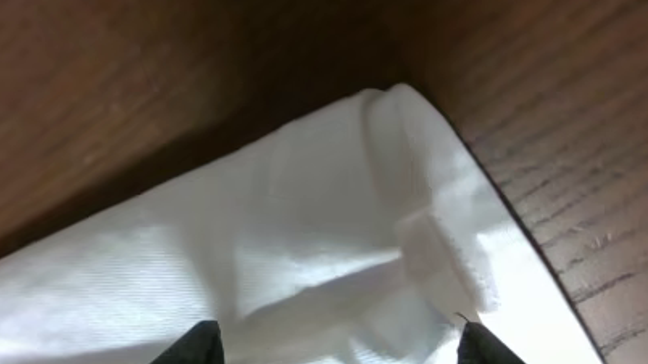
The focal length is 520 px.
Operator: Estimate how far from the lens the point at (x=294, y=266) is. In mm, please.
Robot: Seen from the camera, the point at (x=294, y=266) lies at a depth of 120 mm.
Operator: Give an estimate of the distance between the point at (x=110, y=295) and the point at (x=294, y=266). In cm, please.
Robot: In the real scene, the point at (x=110, y=295) and the point at (x=294, y=266) are separated by 4.6 cm, point to point.
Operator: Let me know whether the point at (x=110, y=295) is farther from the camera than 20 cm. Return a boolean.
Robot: false
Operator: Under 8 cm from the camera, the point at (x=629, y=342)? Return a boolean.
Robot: false
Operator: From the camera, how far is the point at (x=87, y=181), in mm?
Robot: The z-distance from the camera to the point at (x=87, y=181) is 126 mm.
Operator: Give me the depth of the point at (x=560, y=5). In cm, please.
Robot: The point at (x=560, y=5) has a depth from the camera of 9.7 cm.
